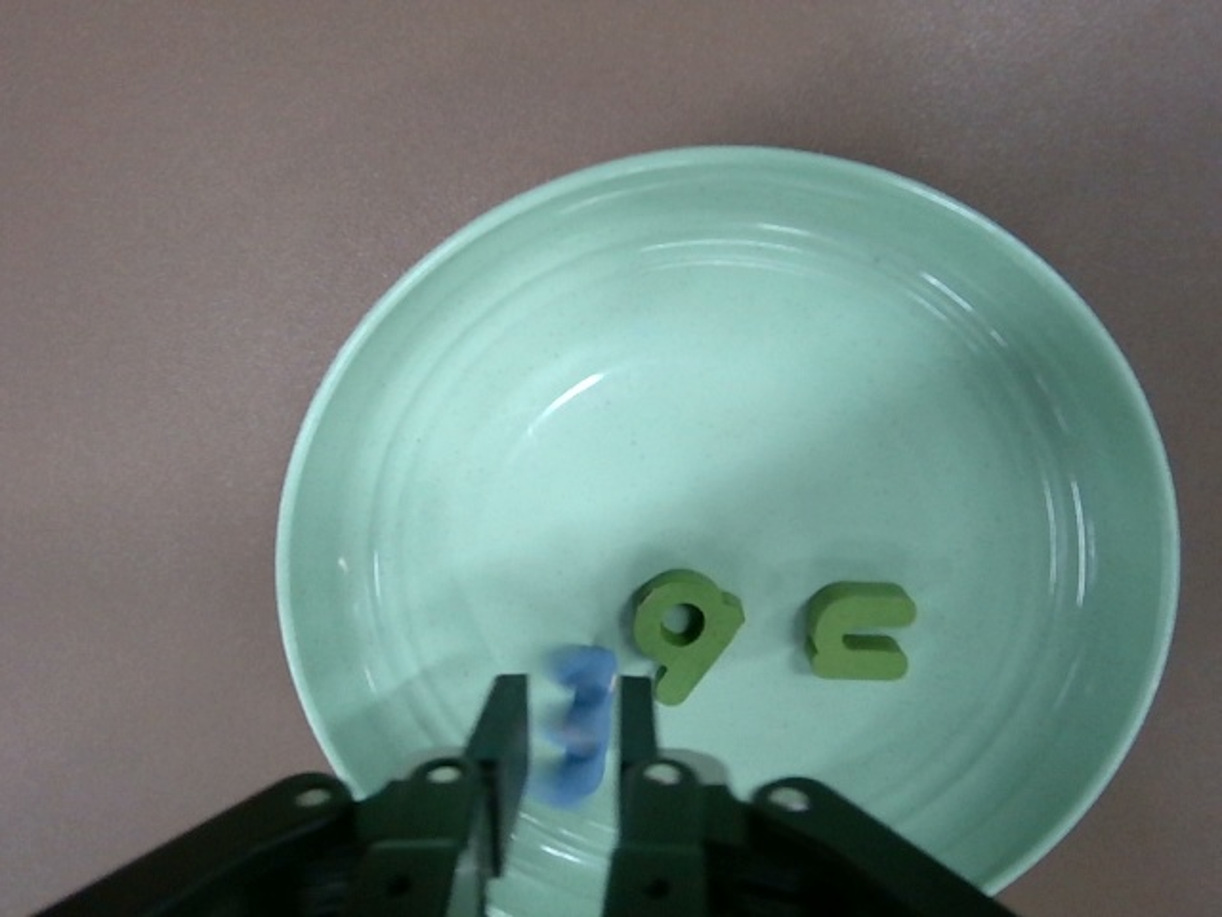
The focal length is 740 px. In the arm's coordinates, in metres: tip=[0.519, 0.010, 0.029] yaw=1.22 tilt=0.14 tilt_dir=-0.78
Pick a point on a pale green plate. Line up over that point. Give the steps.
Pale green plate: at (778, 373)
Going straight down, the gripper lands at: (582, 688)
Gap right in the image ≈ 0.048 m
Gap up in the image ≈ 0.079 m
Image right, in the arm's axes = (cos(yaw), sin(yaw)) = (cos(1.22), sin(1.22)) = (0.344, 0.939)
Image up, in the arm's axes = (-sin(yaw), cos(yaw)) = (-0.939, 0.344)
Move = gap right * image right + gap up * image up = 0.048 * (0.344, 0.939) + 0.079 * (-0.939, 0.344) = (-0.058, 0.072) m
Goal = tip + move = (0.519, 0.010) + (-0.058, 0.072) = (0.461, 0.082) m
Distance to move = sqrt((-0.058)^2 + 0.072^2) = 0.092 m
Already lined up (within 0.02 m)? 0.092 >= 0.02, so no
